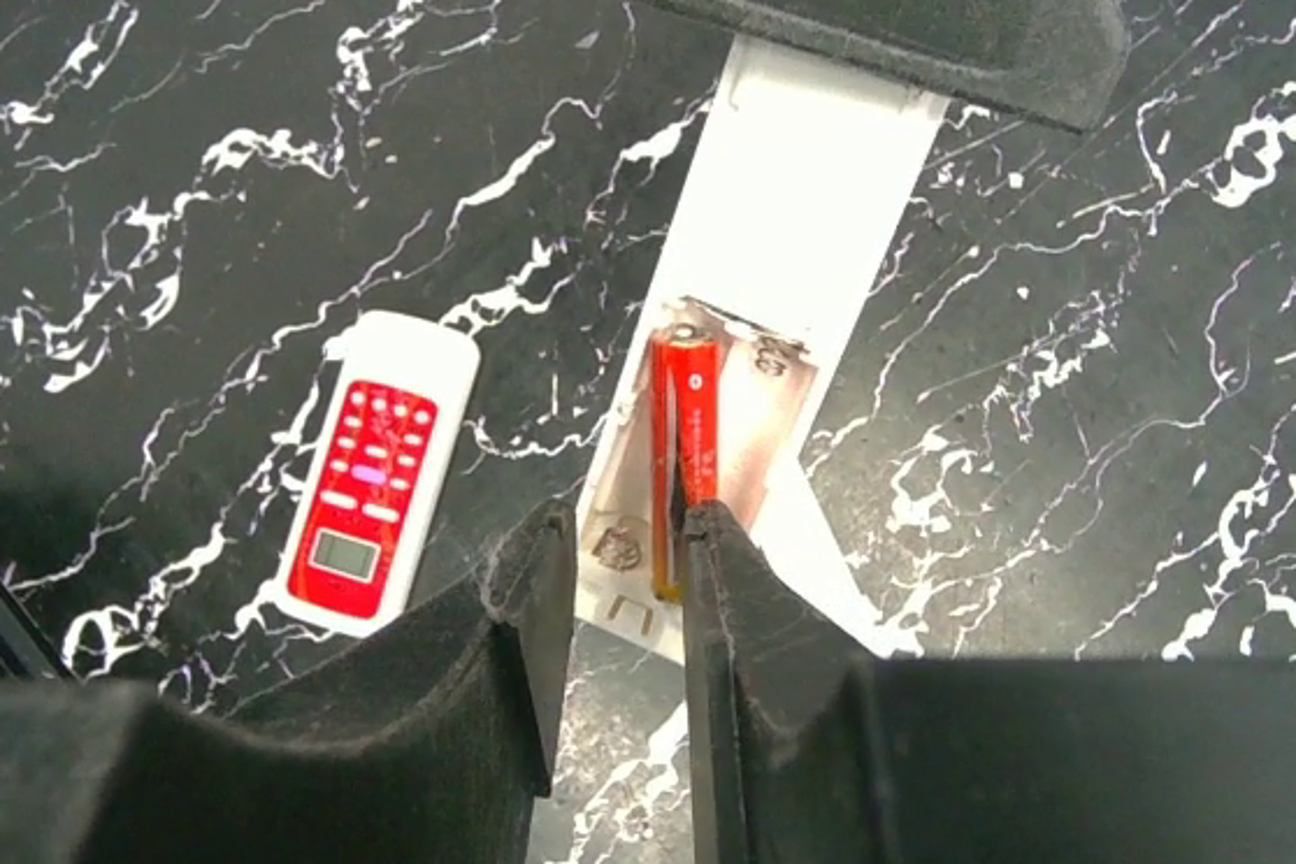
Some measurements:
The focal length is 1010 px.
Query: How wide is the remote, for grasping purposes?
Result: Looks like 5.4 cm.
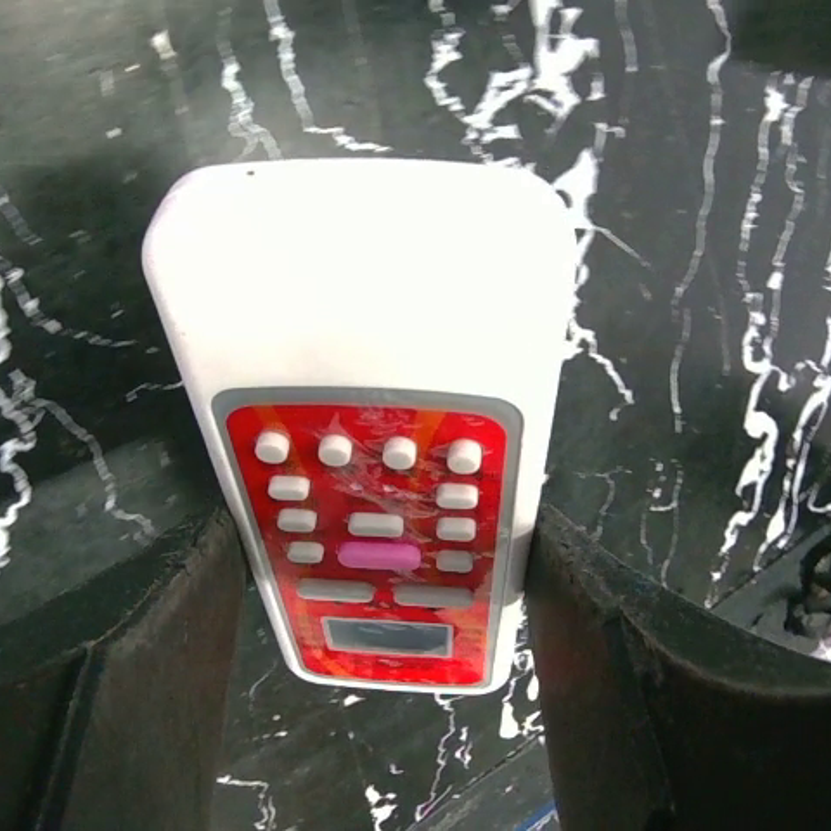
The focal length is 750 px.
Query: How wide is the remote control, for grasping purposes?
Result: Looks like 5.0 cm.
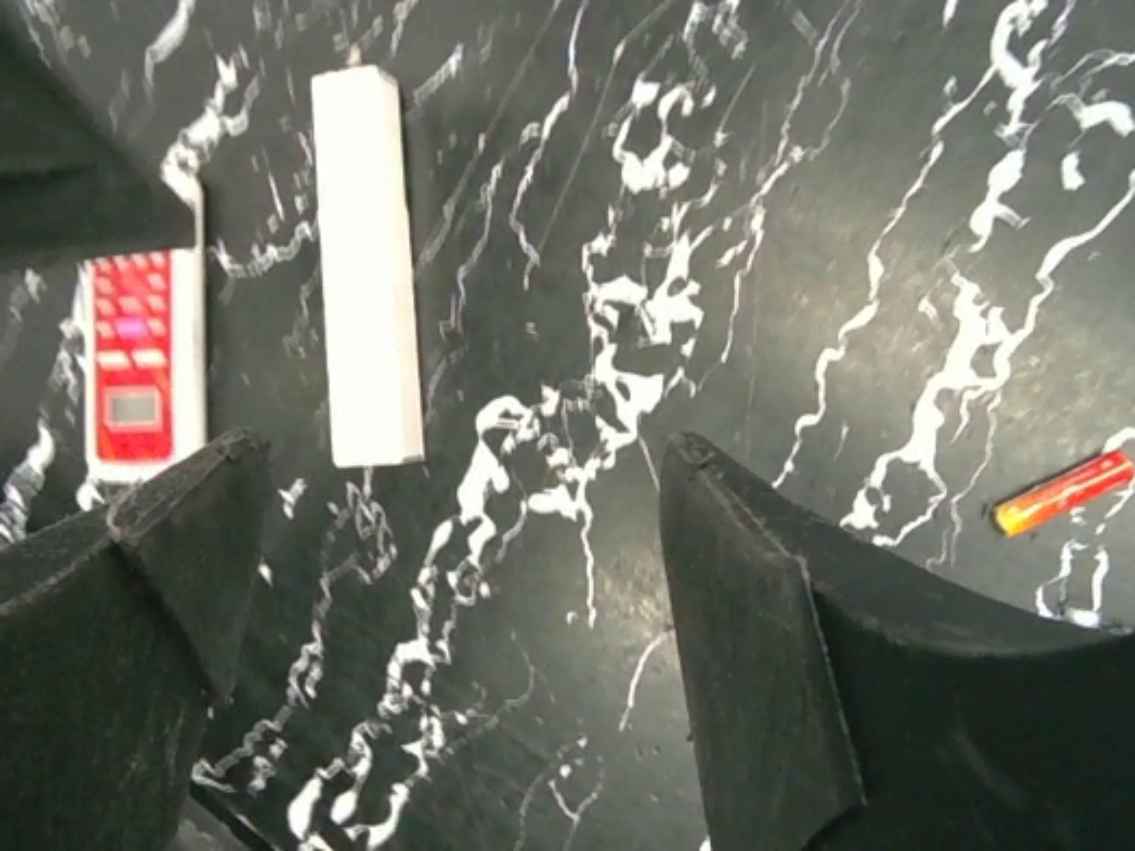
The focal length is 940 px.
Query: How wide is the white bar seen at (367, 260), for grasping purposes?
Result: Looks like 3.5 cm.
